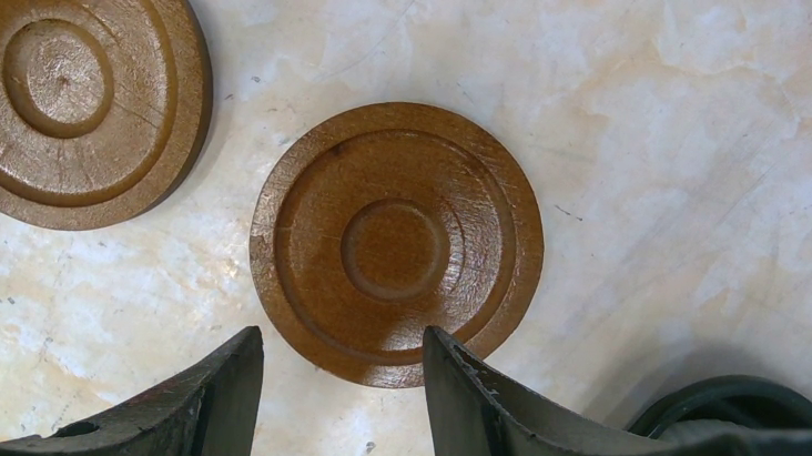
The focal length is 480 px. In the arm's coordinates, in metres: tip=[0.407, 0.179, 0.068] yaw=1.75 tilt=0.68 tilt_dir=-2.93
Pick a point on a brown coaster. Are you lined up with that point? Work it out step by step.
Brown coaster: at (398, 243)
Going straight down, the gripper lands at: (346, 303)
Offset right in the image ≈ 0.019 m
Offset up in the image ≈ 0.023 m
Image right, in the arm's axes = (cos(yaw), sin(yaw)) = (cos(1.75), sin(1.75)) = (-0.178, 0.984)
Image up, in the arm's axes = (-sin(yaw), cos(yaw)) = (-0.984, -0.178)
Move = offset right × image right + offset up × image up = 0.019 × (-0.178, 0.984) + 0.023 × (-0.984, -0.178) = (-0.026, 0.015) m
New position = tip + move = (0.407, 0.179) + (-0.026, 0.015) = (0.381, 0.194) m
Distance to move = √((-0.026)² + 0.015²) = 0.030 m
Lined up (within 0.02 m)? 0.030 ≥ 0.02, so no
